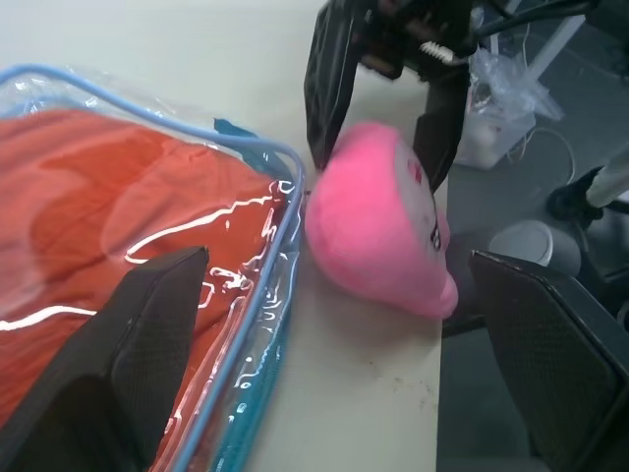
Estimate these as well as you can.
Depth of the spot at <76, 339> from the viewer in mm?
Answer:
60 mm from the camera.
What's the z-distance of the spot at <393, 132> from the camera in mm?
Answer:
Roughly 187 mm from the viewpoint.
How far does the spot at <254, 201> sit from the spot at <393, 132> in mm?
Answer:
Somewhere around 79 mm.
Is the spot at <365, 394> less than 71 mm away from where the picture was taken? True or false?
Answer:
false
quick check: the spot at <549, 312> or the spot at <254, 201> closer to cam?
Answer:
The spot at <549, 312> is in front.
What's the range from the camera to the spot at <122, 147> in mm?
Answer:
I'd estimate 206 mm.
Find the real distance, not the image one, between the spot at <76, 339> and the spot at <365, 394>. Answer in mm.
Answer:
Approximately 139 mm.
